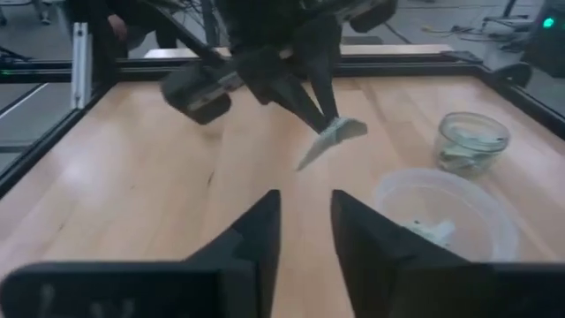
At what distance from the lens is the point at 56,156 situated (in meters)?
0.38

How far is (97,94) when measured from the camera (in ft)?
1.69

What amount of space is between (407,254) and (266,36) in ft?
0.61

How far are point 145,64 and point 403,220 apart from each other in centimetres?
56.3

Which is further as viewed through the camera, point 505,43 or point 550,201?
point 505,43

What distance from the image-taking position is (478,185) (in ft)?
1.07

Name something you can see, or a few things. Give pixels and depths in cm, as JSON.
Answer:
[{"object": "sachet", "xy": [331, 137], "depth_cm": 18.1}]

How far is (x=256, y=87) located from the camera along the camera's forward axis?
0.21 metres

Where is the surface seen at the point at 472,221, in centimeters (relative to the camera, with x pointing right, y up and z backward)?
(16.9, -5.5, -25.1)

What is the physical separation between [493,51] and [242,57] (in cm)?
371.5

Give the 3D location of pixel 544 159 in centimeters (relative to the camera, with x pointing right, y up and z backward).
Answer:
(33.5, 0.0, -36.2)

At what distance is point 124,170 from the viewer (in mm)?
356

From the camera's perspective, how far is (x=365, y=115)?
1.491 ft

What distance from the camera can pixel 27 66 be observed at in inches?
22.01

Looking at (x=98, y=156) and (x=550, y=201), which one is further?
(x=98, y=156)

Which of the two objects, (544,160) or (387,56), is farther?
(387,56)

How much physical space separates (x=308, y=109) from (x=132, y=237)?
0.21 metres

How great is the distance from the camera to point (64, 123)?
44.0 cm
